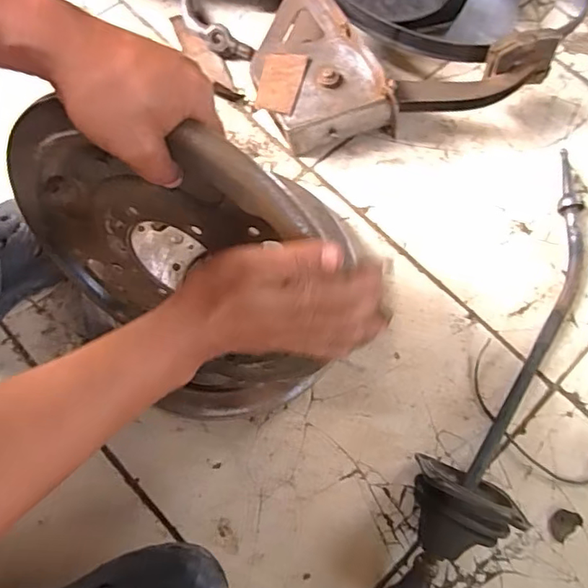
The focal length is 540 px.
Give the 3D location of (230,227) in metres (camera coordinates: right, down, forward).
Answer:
(-0.046, -0.049, 0.404)

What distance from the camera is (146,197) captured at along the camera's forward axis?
417 mm

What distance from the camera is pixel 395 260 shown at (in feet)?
2.166

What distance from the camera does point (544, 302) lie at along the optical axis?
627 millimetres

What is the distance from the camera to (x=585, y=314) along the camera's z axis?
61.7 centimetres

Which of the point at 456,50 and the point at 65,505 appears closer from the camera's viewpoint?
the point at 65,505

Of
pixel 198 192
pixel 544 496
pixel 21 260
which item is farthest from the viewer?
pixel 21 260

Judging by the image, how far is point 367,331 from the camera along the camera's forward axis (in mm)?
422

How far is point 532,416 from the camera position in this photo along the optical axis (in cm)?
57.6

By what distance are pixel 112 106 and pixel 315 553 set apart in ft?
1.472

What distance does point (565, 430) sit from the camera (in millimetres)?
568

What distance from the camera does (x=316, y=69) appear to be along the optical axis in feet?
2.231

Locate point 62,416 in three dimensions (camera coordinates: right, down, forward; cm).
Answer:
(-12.5, 6.7, 29.6)

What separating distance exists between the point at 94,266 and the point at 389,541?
40.6cm

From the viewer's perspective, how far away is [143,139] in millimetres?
323

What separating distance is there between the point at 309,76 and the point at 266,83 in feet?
0.177

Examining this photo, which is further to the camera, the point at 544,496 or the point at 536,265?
the point at 536,265

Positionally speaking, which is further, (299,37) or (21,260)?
(299,37)

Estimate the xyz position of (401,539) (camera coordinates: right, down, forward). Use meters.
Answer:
(0.110, 0.251, 0.537)

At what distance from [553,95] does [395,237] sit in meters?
0.326

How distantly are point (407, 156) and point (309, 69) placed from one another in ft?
0.550

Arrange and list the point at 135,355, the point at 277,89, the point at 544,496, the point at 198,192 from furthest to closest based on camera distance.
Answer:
1. the point at 277,89
2. the point at 544,496
3. the point at 198,192
4. the point at 135,355

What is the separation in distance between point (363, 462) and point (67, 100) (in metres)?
0.435
